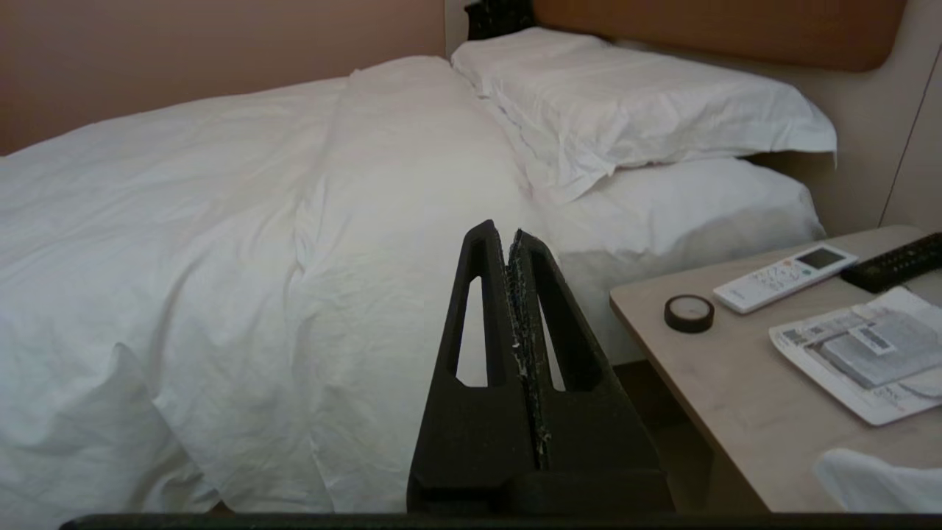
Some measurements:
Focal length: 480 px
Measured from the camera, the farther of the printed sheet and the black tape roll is the black tape roll.
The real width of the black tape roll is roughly 2.2 inches.
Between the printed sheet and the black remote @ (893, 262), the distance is 8.5 inches.
